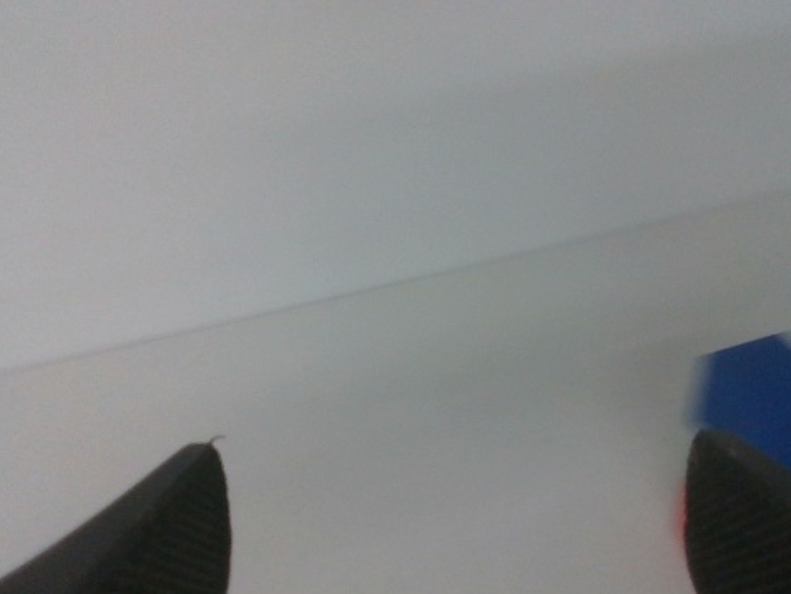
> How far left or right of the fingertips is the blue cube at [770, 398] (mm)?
Roughly 164 mm right for the blue cube at [770, 398].
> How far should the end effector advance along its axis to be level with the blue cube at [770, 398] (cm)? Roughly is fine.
It's 23 cm.
